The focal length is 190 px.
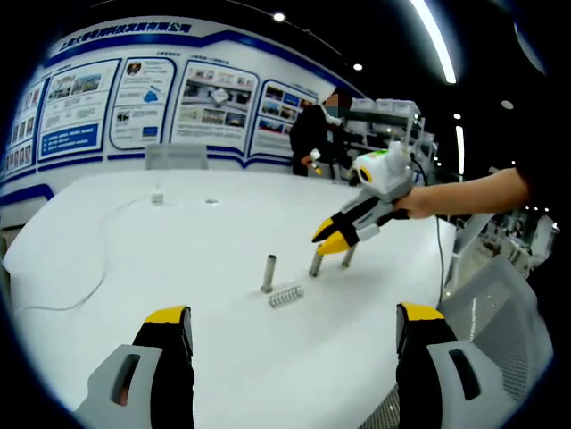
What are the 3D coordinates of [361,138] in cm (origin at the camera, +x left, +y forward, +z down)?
(-95.8, 226.4, -109.1)

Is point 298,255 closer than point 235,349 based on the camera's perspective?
No

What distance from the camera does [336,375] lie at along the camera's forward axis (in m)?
0.14

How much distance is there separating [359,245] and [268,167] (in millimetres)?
2305

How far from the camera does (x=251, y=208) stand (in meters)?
0.56

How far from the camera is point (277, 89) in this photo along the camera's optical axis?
6.936ft

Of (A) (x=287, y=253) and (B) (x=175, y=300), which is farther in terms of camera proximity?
(A) (x=287, y=253)

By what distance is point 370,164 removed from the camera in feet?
0.78

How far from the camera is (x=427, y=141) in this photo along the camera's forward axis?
97.20 inches

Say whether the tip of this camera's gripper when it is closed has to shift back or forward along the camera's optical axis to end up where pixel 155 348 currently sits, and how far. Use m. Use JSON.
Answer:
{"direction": "back", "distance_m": 0.066}

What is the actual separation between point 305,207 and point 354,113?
263.3 centimetres

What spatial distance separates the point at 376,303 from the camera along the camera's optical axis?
265 millimetres

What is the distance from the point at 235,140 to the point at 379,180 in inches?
88.70

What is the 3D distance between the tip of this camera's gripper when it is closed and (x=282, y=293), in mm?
141

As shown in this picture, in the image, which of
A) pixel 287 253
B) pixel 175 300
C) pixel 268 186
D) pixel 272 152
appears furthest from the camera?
pixel 272 152

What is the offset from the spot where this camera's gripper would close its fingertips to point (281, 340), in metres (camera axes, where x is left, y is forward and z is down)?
(0.014, 0.068, 0.079)

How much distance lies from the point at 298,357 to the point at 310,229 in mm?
364

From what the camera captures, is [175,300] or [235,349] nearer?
[235,349]

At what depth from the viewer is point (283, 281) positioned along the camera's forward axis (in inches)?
11.24

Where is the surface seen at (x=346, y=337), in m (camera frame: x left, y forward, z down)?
(-0.070, 0.198, 0.149)

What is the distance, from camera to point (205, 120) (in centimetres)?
179.5

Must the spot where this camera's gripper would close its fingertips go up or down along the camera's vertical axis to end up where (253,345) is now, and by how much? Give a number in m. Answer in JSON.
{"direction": "down", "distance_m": 0.078}

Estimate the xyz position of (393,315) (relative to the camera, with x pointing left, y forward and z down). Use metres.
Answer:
(-0.162, 0.240, 0.152)

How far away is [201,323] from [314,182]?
47.26 inches

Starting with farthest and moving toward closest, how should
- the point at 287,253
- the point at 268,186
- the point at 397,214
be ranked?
1. the point at 268,186
2. the point at 287,253
3. the point at 397,214

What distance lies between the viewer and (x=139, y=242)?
27.1 centimetres

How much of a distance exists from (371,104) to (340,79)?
917mm
